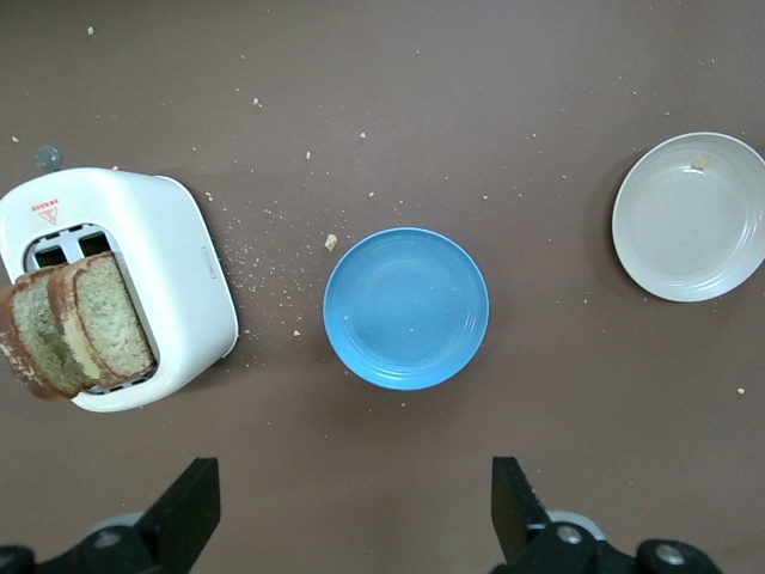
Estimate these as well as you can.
Input: Tell me the sideways distance I'd have to cover to line up with the blue plate @ (404, 298).
Output: That's 1.3 in to the right.
Input: Tell the distance of the fingers tips to the toaster @ (67, 215).
Output: I estimate 14.8 in.
Input: depth of the blue plate @ (404, 298)
Output: Its depth is about 22.4 in.
